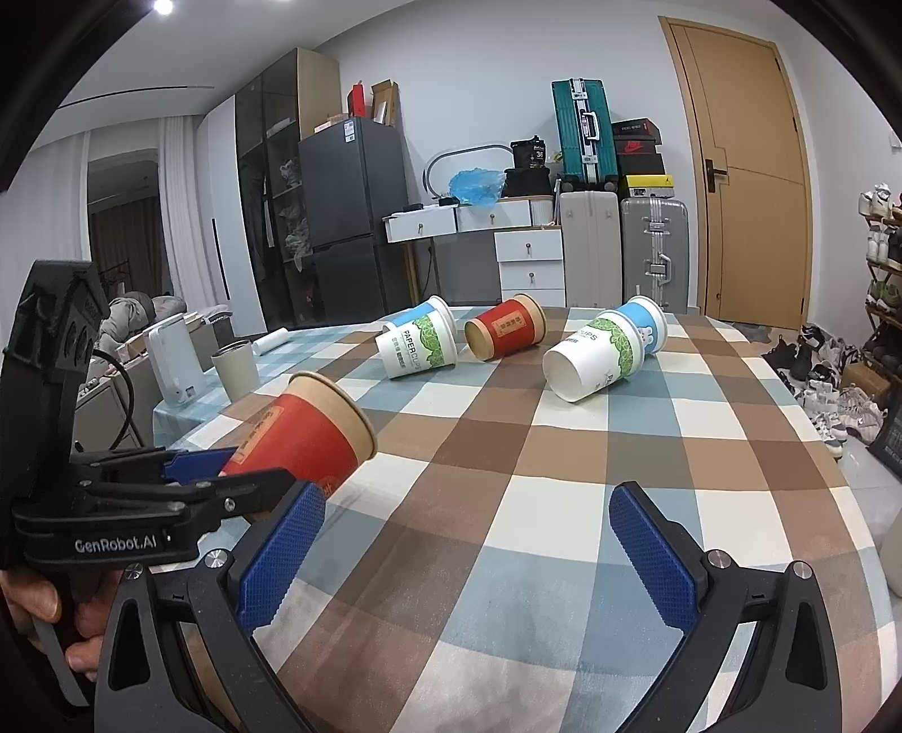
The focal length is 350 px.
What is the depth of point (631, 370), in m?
0.32
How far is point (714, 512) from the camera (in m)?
0.17
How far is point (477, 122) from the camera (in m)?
1.74
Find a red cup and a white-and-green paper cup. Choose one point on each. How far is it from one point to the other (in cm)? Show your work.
Red cup: pixel (514, 324), depth ≈ 41.2 cm
White-and-green paper cup: pixel (606, 349), depth ≈ 29.5 cm
Gap across the image ≈ 8.0 cm
Depth gap = 41.2 - 29.5 = 11.7 cm
Straight-line distance = √(gap across the image² + depth gap²) = √(8.0² + 11.7²) = 14.2 cm
